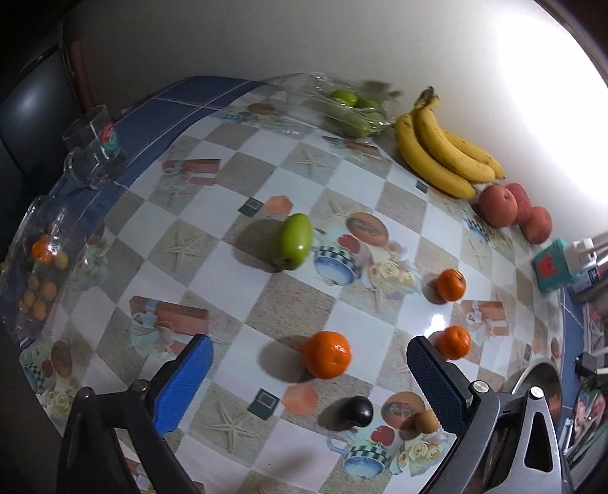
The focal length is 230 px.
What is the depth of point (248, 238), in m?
0.24
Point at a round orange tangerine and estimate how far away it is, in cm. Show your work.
Position in the image: (327, 354)
Opposite edges: (300, 355), (352, 355)
Apparent size = 352 - 300 = 52 px
Real size: about 4.1 cm
Distance = focal length * real size / apparent size = 230 * 4.1 / 52 = 18.1 cm
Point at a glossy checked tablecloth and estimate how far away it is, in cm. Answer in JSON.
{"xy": [243, 266], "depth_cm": 22.4}
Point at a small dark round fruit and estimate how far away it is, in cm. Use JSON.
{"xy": [357, 412], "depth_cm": 16.1}
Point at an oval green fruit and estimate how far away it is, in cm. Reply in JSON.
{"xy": [295, 246], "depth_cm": 20.5}
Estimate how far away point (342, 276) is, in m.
0.23
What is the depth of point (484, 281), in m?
0.26
